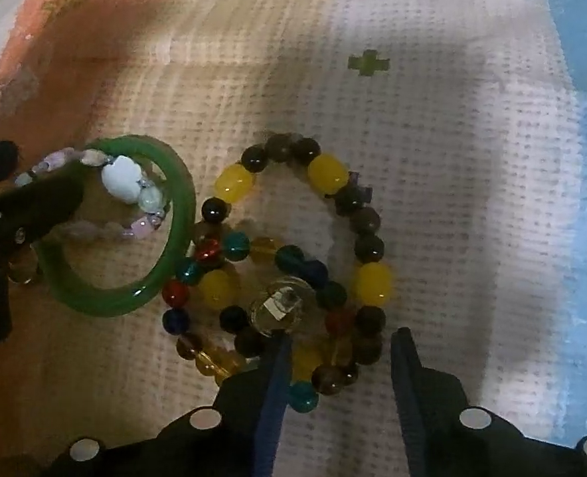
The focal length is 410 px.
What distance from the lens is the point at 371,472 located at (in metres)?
0.117

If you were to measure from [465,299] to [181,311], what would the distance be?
0.096 meters

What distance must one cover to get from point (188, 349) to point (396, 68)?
0.130 m

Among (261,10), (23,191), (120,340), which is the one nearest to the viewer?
(23,191)

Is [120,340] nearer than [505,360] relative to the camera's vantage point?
No

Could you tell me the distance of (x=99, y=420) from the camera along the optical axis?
0.449 ft

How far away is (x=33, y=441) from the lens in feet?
0.454

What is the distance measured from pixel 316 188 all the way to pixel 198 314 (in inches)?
2.37

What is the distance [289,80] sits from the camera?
0.504 ft

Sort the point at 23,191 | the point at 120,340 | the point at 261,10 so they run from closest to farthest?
the point at 23,191
the point at 120,340
the point at 261,10

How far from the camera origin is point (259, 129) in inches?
5.95

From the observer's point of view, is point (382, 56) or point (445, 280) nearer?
point (445, 280)

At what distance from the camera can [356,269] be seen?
0.436 ft

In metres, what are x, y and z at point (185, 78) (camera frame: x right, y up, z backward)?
(-0.048, 0.068, -0.163)

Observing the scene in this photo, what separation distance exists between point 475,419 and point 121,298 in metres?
0.127

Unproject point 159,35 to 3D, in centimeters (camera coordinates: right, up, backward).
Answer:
(-6.7, 9.6, -17.2)

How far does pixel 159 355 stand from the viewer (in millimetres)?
139

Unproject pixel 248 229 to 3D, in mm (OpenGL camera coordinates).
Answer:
(-16, 3, -143)

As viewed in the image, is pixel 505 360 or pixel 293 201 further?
pixel 293 201

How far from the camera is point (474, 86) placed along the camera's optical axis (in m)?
0.138

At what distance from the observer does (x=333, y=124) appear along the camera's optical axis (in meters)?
0.146

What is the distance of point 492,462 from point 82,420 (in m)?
0.148

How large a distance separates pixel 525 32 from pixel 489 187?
81 millimetres
